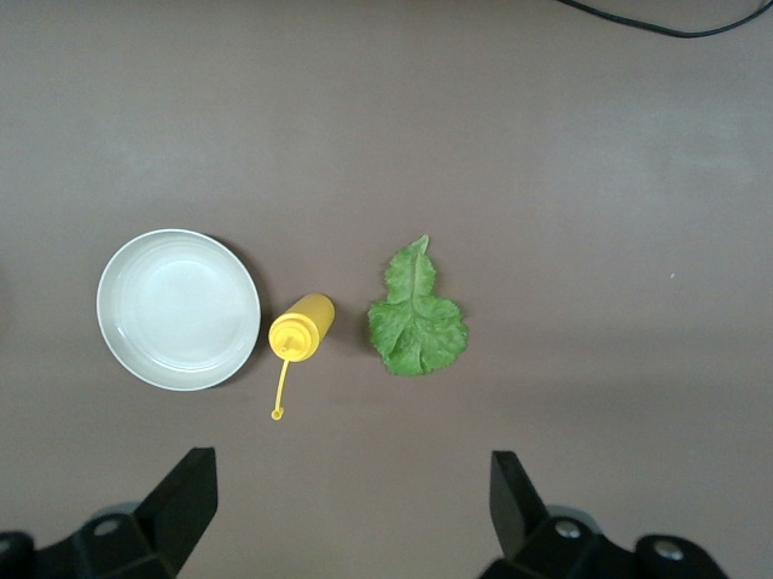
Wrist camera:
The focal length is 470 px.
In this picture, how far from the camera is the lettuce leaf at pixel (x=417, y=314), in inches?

Looks like 22.0 inches.

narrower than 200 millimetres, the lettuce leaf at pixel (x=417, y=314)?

yep

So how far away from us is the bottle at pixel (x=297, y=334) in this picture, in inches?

That's 16.9 inches.

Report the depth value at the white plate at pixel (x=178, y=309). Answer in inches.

It's about 22.8 inches away.

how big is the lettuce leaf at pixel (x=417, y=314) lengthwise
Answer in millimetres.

140 millimetres.

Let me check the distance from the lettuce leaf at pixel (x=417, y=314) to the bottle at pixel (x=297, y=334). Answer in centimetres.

They're about 17.6 centimetres apart.

